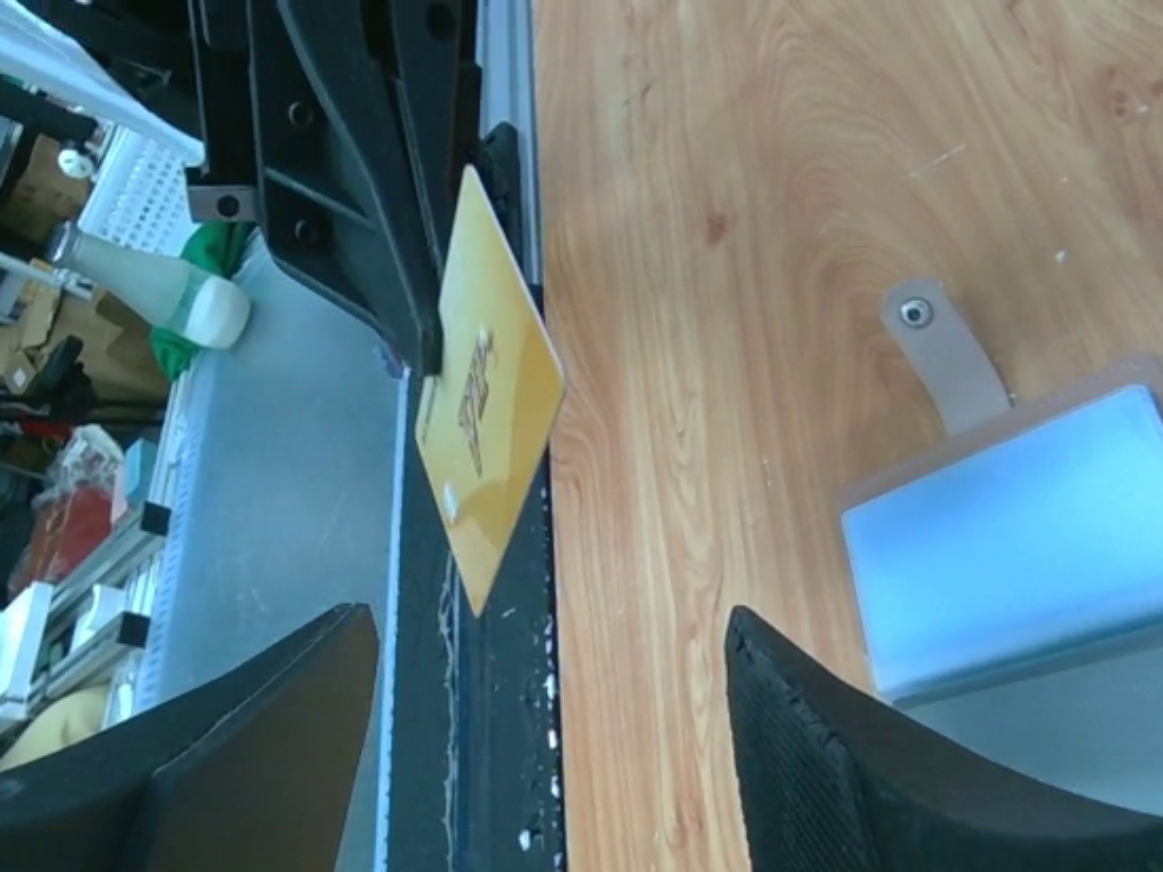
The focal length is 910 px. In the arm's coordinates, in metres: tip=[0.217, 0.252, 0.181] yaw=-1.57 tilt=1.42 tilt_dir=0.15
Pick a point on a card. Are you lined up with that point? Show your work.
Card: at (489, 403)
Spot straight below the gripper: (968, 776)
Gap right in the picture ~ -0.014 m
Gap up in the picture ~ 0.048 m
Picture right, in the arm's axes = (cos(yaw), sin(yaw)) = (cos(-1.57), sin(-1.57)) = (0.001, -1.000)
Picture up, in the arm's axes = (-sin(yaw), cos(yaw)) = (1.000, 0.001)
Move = gap right * picture right + gap up * picture up = -0.014 * (0.001, -1.000) + 0.048 * (1.000, 0.001) = (0.048, 0.014) m
New position = tip + move = (0.217, 0.252) + (0.048, 0.014) = (0.265, 0.266) m
Distance to move = sqrt(0.048**2 + 0.014**2) = 0.050 m
Lined up (within 0.02 m)? 0.050 >= 0.02, so no
